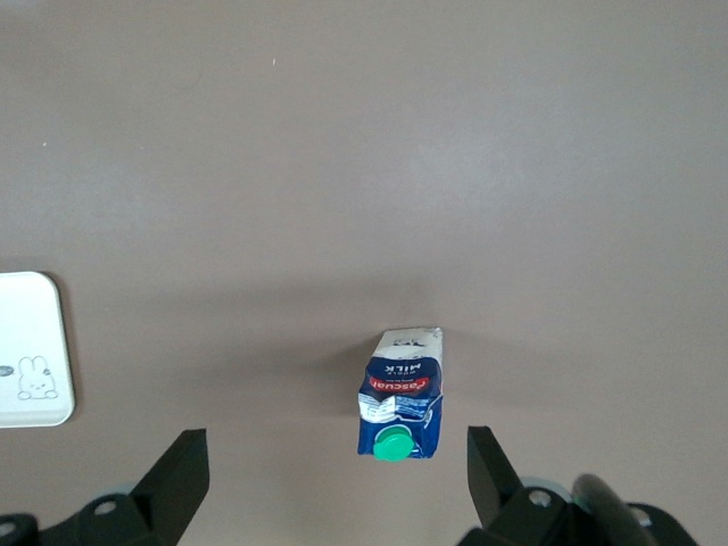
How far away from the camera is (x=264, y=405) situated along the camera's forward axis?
59.0 centimetres

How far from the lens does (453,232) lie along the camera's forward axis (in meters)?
0.543

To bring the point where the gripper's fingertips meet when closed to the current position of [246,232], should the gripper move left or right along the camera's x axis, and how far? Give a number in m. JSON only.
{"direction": "left", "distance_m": 0.144}

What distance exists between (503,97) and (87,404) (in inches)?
26.97

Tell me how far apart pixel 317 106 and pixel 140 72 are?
0.232 m

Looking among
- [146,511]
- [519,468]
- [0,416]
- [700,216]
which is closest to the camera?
[146,511]

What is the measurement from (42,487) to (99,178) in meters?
0.456

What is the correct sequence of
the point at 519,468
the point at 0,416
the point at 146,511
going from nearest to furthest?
the point at 146,511 → the point at 519,468 → the point at 0,416

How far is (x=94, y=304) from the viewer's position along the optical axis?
59.3cm

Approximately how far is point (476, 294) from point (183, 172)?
15.85 inches

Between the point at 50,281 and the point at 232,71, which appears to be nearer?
the point at 232,71

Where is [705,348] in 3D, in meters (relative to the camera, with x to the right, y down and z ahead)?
(0.415, 0.090, 0.534)

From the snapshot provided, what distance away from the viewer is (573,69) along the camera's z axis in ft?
1.667

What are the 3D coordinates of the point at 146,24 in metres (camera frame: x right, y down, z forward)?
(-0.276, -0.313, 0.544)

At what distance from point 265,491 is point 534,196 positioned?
1.734ft

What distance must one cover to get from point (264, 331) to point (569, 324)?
387mm

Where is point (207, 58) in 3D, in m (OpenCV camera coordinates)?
(-0.198, -0.269, 0.543)

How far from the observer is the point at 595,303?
538 mm

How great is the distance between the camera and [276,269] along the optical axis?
1.859ft

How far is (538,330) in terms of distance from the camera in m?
0.548

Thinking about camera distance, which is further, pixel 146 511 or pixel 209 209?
pixel 209 209

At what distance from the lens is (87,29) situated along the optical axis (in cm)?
55.1

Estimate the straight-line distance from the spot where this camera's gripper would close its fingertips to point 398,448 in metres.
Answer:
0.219

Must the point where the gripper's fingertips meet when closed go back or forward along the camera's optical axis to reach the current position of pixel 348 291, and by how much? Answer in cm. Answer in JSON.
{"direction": "forward", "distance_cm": 39.9}

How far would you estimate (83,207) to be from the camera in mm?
578

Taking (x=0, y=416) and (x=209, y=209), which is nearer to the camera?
(x=209, y=209)

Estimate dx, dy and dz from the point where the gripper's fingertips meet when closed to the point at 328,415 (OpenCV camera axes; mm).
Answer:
(-41, 128, 421)
